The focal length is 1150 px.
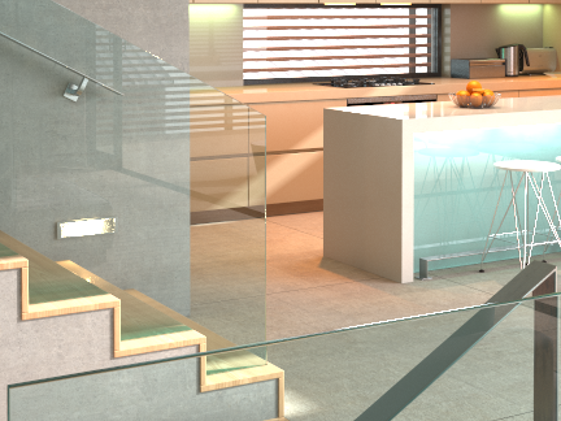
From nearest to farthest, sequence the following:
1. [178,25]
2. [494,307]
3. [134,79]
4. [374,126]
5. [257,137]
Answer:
1. [494,307]
2. [134,79]
3. [257,137]
4. [178,25]
5. [374,126]

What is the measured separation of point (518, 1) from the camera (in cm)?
949

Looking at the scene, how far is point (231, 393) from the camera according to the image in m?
1.89

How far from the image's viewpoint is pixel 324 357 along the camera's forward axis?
1971 millimetres

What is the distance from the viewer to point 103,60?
3927 millimetres

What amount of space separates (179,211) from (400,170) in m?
2.38

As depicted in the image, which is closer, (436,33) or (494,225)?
(494,225)

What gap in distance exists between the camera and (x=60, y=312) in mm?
3902

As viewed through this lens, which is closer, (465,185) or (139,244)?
(139,244)

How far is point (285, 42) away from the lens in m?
9.04

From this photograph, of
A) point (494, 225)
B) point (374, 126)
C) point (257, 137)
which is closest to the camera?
point (257, 137)

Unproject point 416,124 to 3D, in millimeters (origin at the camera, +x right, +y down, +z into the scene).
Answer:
(745, -473, 6302)

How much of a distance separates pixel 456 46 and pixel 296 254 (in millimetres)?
3368

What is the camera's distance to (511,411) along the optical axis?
2.20 meters

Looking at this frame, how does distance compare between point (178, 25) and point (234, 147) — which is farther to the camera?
point (178, 25)

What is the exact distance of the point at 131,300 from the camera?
13.5 feet

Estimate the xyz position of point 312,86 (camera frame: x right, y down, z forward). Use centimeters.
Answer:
(24, -94, 870)

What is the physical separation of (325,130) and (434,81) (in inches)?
103

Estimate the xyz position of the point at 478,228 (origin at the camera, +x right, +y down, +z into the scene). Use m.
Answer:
(1.16, 0.10, 6.85)

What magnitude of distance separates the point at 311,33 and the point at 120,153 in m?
5.33

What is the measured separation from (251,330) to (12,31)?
1.44 m

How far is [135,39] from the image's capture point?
17.7 ft

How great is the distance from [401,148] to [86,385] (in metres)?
4.66
